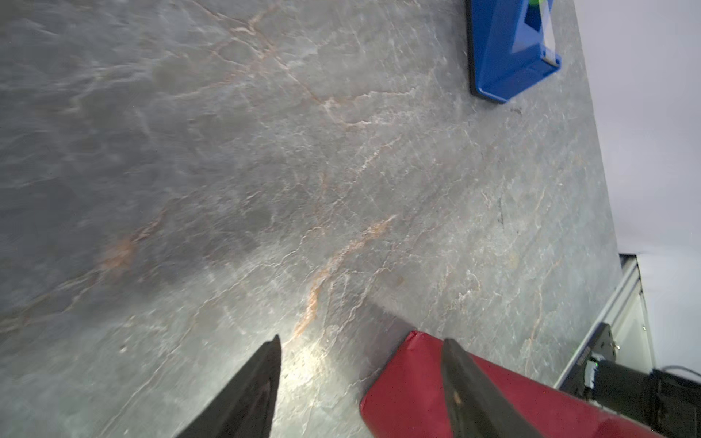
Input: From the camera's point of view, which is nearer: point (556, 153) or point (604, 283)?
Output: point (556, 153)
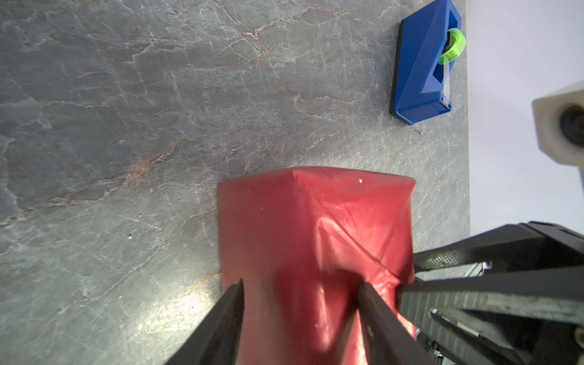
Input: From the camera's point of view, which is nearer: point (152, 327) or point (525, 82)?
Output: point (152, 327)
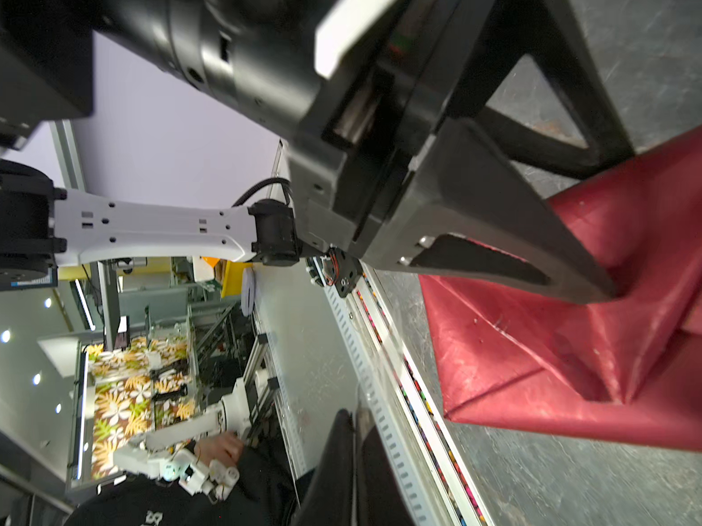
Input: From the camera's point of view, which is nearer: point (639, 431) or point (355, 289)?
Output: point (639, 431)
